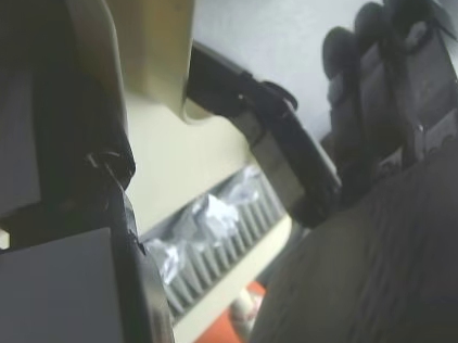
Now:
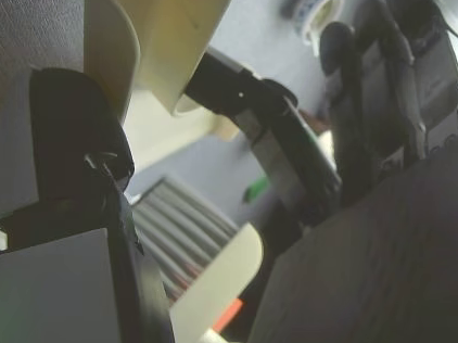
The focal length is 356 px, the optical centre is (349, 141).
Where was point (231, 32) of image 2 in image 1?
[310, 73]
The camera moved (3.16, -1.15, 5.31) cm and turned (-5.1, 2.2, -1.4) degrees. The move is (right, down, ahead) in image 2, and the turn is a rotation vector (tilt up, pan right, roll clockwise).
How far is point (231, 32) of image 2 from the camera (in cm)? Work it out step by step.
In image 1: (310, 73)
Lens distortion: small
With the camera's turn undone = (310, 73) rotated by (5.1, -2.2, 1.4) degrees = (297, 38)
Shift in x = 297 - 231 = 66 px
Pixels from centre = 297 - 349 = -52 px
Depth = (focal length * move right - pixels from centre * move ahead) / shift = (356 * 3.16 - (-52) * 5.31) / 66 = (1124.96 - (-276.12)) / 66 = 1401.08 / 66 = 21.2 cm
